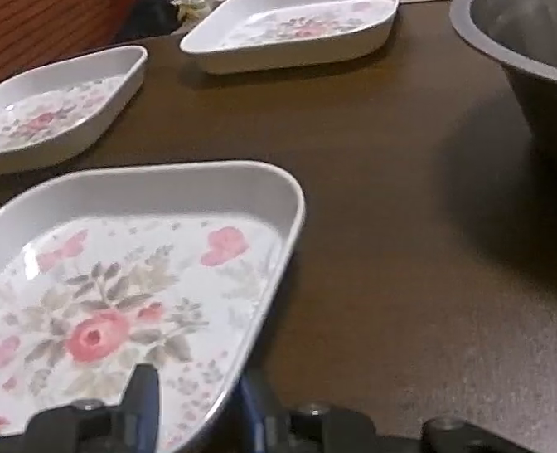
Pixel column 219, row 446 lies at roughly 149 millimeters from the camera.
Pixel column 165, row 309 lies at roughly 187 millimeters from the camera.
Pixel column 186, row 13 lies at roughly 1403 millimeters from the camera.
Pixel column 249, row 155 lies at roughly 301 millimeters from the camera.
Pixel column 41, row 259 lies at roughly 221 millimeters from the camera.
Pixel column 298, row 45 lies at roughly 369 millimeters from the camera.
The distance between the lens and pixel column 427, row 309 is 188 millimeters.
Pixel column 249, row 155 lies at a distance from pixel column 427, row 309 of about 142 millimeters.
